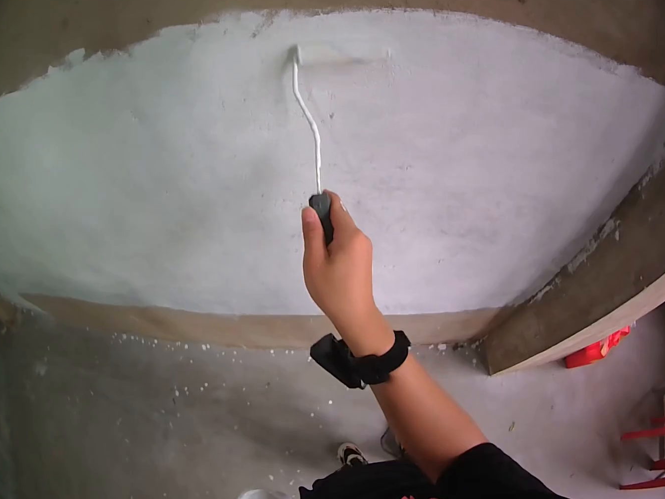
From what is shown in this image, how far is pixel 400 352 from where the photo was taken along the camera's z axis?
294 millimetres

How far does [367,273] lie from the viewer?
12.31 inches

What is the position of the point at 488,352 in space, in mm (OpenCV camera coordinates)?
(769, 527, 1329)

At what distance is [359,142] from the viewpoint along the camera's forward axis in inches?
16.77

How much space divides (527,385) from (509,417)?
0.648 ft

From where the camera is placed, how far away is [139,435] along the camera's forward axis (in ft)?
4.246

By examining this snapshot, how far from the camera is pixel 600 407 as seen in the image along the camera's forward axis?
1137 millimetres

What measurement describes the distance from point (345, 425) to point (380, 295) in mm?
816

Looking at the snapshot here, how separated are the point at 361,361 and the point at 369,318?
46 mm

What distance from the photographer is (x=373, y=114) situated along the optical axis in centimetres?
38.2

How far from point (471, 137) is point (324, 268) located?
302mm

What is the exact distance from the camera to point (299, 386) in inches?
56.84

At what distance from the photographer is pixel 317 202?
32.3cm

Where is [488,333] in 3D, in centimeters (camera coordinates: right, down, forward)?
(76.3, 42.5, 133.1)

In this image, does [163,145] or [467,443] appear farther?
[163,145]

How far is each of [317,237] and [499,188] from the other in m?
0.381

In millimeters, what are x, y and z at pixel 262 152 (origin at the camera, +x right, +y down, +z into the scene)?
(-111, -149, 451)

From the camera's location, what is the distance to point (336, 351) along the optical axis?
31.4 cm

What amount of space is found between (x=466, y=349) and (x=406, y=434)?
1.307m

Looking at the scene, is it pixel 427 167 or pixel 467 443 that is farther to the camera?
pixel 427 167
